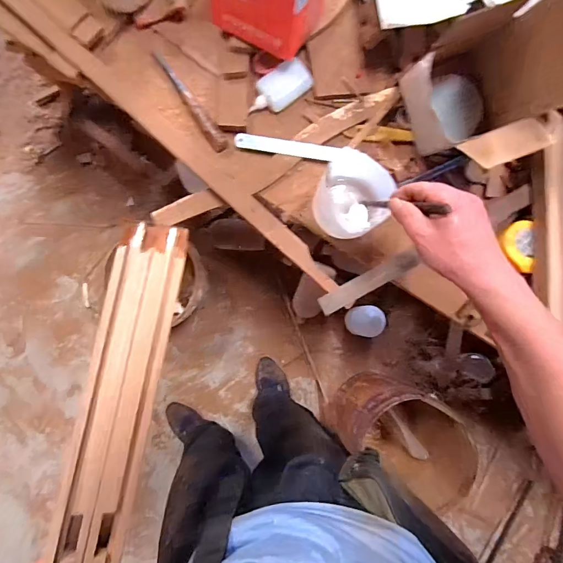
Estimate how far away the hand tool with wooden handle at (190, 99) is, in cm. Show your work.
Edge pixels: (153, 54), (225, 149)
True size ≈ 17.0 cm
Size in the image = √((225 - 153)² + (149 - 54)²) = 119 px
Focal length ≈ 370 px
Depth = focal length · true size / size in the image = 370 · 17.0 / 119 = 52.9 cm
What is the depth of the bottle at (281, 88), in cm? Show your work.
Edge pixels: (249, 112), (309, 69)
True size ≈ 10.6 cm
Size in the image = √((309 - 249)² + (112 - 69)²) = 74 px
Depth = focal length · true size / size in the image = 370 · 10.6 / 74 = 53.0 cm
